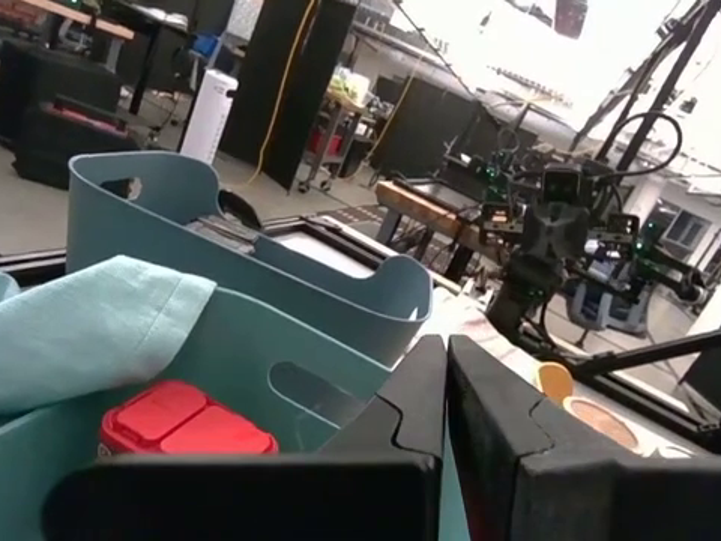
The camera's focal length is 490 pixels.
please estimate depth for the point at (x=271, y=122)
441.9 cm
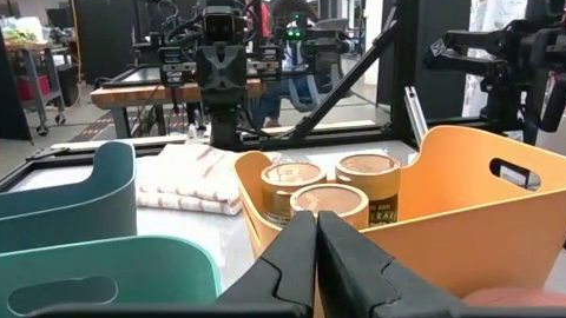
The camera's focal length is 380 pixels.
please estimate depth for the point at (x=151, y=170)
62.4 cm
